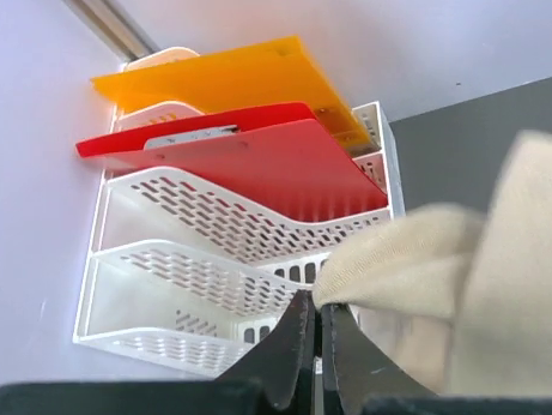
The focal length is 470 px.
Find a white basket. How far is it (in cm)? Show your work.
Location: (196, 269)
Edges: (82, 295), (397, 212)
Apparent size = sqrt((397 - 82)^2 + (295 - 212)^2) = 326 px
Physical size ≈ 34.0 cm
Distance = focal length * physical size / apparent size = 470 * 34.0 / 326 = 49.0 cm
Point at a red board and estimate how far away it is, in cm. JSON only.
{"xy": [281, 161], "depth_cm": 41.2}
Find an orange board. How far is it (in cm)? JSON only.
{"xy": [268, 72], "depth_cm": 42.8}
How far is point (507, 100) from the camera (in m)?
0.641
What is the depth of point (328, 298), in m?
0.131
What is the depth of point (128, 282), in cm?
46.7
